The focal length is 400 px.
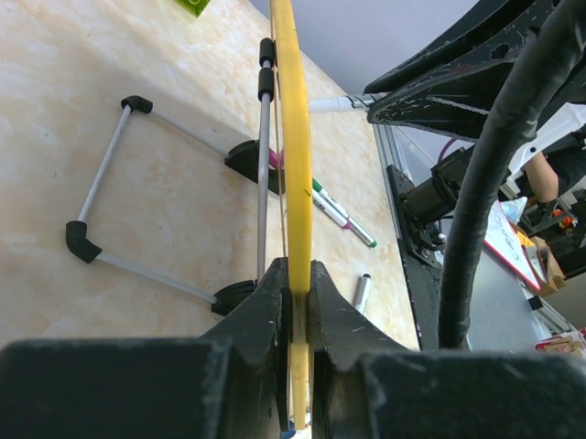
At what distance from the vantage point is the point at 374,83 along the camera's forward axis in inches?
9.90

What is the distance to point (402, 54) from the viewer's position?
0.762m

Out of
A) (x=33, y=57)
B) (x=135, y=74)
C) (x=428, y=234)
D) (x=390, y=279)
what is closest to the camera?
(x=33, y=57)

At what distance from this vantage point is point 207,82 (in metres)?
0.423

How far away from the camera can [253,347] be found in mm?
74

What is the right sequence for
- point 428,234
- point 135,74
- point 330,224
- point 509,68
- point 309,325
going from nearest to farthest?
point 309,325 < point 509,68 < point 135,74 < point 330,224 < point 428,234

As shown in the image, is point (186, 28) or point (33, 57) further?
point (186, 28)

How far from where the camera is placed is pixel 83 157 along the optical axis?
263 millimetres

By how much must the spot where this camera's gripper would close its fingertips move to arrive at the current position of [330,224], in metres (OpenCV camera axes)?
(0.040, -0.014, 0.299)

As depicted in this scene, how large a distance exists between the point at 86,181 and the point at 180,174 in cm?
7.9

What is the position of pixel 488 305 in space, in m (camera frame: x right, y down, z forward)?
(0.330, 0.144, 0.658)

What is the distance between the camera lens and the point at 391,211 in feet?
1.965

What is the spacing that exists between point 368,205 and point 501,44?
349 millimetres

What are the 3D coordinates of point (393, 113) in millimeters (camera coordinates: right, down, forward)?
(64, -68, 251)

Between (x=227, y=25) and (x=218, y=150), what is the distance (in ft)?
0.866

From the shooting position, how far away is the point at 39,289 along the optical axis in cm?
20.3

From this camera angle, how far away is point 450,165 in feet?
1.808

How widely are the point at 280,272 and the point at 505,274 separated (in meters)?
0.851

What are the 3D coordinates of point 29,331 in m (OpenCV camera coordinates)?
(-0.126, 0.054, 0.190)

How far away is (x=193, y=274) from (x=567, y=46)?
248mm

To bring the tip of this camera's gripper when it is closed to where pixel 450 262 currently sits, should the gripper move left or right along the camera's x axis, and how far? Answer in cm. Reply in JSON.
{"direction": "right", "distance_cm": 3.7}

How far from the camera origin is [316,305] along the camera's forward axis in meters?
0.104

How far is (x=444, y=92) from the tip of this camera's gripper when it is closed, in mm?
160

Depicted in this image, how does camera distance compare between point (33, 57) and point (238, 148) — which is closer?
point (33, 57)

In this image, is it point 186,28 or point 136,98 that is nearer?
point 136,98

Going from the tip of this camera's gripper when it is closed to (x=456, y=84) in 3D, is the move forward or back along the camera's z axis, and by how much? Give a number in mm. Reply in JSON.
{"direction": "forward", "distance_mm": 84}

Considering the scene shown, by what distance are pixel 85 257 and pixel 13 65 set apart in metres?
0.146
